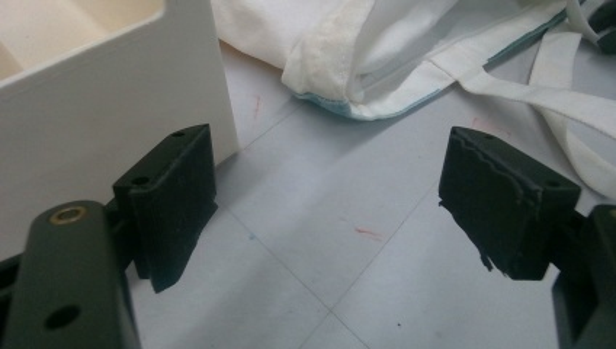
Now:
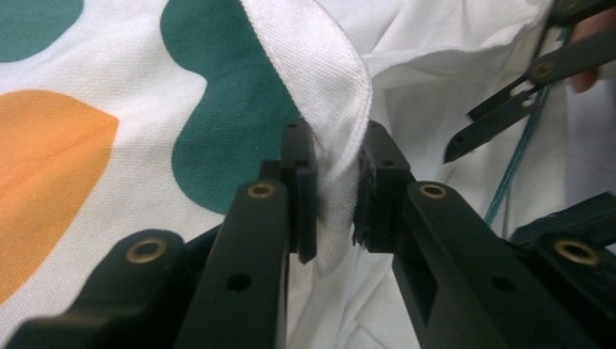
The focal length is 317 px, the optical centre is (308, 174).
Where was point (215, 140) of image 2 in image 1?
out of view
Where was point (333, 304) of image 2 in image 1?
[417, 45]
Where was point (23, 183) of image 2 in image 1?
out of view
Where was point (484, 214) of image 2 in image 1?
[521, 39]
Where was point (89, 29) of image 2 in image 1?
out of view
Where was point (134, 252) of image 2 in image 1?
on the gripper
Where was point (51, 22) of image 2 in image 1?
out of view
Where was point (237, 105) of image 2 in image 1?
out of view
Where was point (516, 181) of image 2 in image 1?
[548, 32]
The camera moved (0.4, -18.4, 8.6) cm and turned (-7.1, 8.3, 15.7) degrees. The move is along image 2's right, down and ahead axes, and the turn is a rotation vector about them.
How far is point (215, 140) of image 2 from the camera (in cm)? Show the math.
In image 1: out of view, so can't triangulate
Depth ≈ 13.2 cm
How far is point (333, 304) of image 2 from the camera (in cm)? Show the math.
In image 1: (417, 45)
Lens distortion: small
Without the rotation = (417, 45) rotated by (7.1, -8.3, -15.7) degrees = (329, -18)
Disparity in y = -18 − 304 = -322 px
Pixels from centre = -18 − 174 = -192 px
Depth = (focal length × move down − pixels from centre × move ahead) / disparity = (317 × (-18.4) − (-192) × 8.6) / (-322) = (-5832.8 − (-1651.2)) / (-322) = -4181.6 / (-322) = 13.0 cm
